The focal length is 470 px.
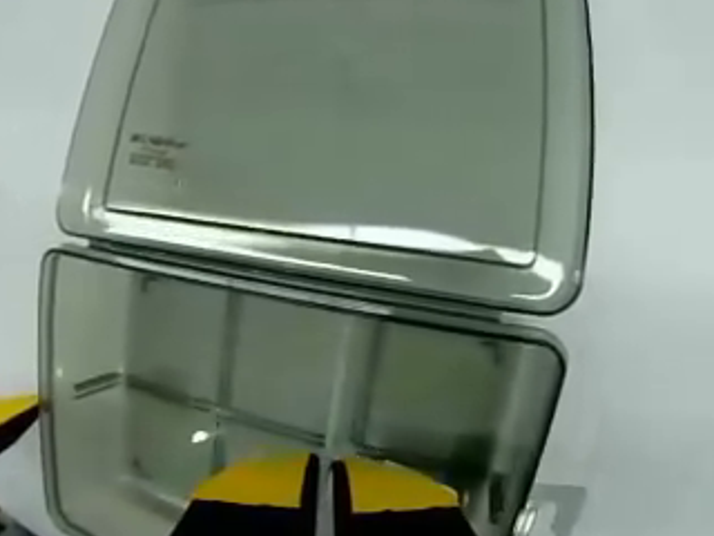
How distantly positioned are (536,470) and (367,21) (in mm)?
134

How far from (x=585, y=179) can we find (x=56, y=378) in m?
0.179

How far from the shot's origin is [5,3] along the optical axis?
0.203 metres

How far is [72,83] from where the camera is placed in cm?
18.6

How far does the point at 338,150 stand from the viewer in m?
0.131

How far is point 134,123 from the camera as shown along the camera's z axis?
146 millimetres

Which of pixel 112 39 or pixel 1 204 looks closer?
pixel 112 39

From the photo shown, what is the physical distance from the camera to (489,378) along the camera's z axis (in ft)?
0.485

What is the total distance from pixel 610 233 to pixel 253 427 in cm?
14.4

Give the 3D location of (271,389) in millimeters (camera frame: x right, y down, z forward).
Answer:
(-31, 44, 165)

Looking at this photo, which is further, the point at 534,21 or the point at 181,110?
the point at 181,110

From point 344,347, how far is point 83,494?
4.91 inches

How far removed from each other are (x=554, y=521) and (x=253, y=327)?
11.8cm

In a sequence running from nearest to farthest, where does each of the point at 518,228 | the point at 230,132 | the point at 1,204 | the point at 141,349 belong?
the point at 518,228
the point at 230,132
the point at 141,349
the point at 1,204

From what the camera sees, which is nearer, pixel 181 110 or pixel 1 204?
pixel 181 110

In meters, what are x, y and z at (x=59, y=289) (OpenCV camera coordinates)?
(-0.101, 0.008, 0.138)

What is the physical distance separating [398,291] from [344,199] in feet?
0.101

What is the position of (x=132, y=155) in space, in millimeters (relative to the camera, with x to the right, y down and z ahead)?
(-76, -38, 145)

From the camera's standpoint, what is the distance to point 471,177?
12.2 centimetres

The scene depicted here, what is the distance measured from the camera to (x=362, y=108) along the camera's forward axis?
0.427 ft

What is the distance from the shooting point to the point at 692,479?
0.433 feet

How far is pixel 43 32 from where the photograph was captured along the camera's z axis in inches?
7.57

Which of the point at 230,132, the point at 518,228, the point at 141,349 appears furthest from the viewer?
the point at 141,349
